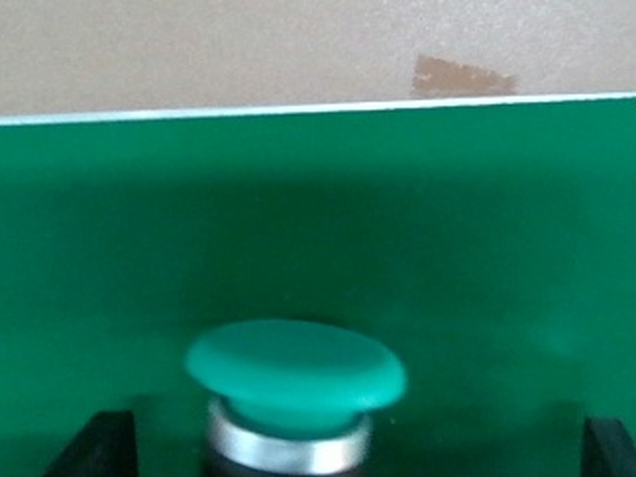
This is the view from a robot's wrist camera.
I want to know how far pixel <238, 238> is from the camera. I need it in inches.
6.0
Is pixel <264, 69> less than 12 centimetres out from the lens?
no
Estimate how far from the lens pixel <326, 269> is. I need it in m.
0.152
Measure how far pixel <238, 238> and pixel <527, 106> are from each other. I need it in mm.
62
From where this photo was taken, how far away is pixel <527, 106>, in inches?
5.6
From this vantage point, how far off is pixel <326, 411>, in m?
0.140
